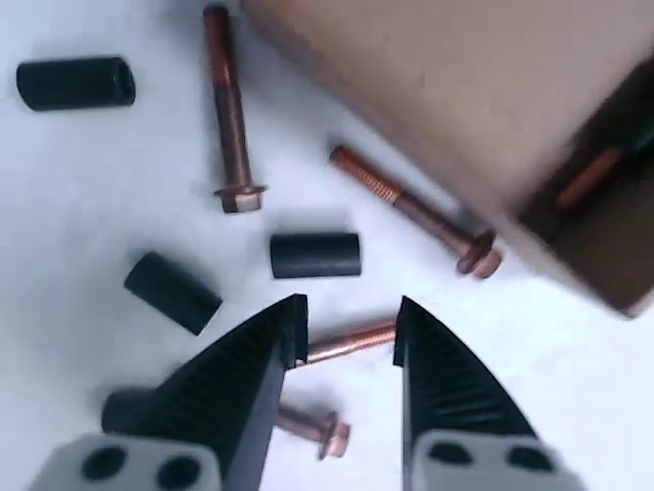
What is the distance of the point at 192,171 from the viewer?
0.17 meters

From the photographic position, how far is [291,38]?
5.16 inches

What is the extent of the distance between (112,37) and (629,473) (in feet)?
0.91

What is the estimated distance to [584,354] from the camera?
0.19m

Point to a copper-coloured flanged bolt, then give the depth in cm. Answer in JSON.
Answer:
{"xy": [354, 340], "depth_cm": 18.1}

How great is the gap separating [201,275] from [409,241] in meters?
0.08

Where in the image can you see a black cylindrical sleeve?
(125, 408)

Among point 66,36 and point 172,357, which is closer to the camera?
point 66,36

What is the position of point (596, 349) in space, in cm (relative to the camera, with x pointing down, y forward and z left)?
(4.3, 19.2, -10.8)

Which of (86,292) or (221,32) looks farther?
(86,292)

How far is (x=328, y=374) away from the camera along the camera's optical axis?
0.19 m

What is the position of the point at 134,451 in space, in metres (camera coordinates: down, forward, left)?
(0.033, 0.074, 0.032)

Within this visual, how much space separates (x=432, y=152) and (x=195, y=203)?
9.3cm

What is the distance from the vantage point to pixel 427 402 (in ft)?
0.30

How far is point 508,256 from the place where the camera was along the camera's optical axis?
18.3cm

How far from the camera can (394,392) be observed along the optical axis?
194 millimetres

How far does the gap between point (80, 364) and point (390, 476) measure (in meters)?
0.14

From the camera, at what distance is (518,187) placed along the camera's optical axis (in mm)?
176

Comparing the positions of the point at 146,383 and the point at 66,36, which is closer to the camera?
the point at 66,36
